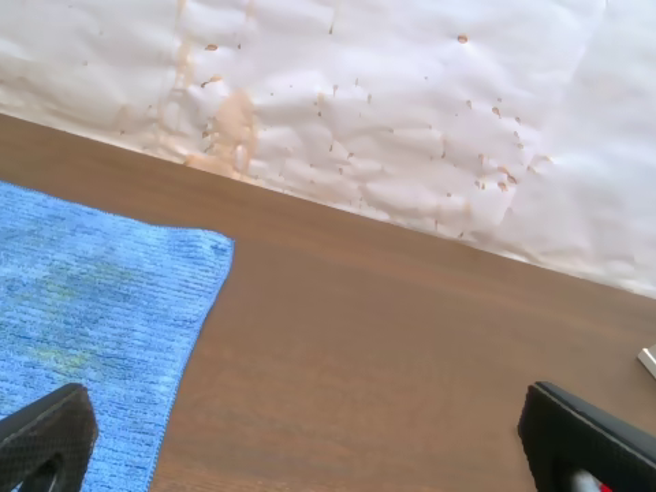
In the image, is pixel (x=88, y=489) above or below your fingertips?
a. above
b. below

b

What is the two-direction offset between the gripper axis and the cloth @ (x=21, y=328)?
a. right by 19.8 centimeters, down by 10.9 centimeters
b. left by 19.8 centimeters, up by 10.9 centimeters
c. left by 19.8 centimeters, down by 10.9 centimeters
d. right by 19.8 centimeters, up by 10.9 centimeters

c

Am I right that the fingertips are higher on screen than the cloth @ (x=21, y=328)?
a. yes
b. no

b

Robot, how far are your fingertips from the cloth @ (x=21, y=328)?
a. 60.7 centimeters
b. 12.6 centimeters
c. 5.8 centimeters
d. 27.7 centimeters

d

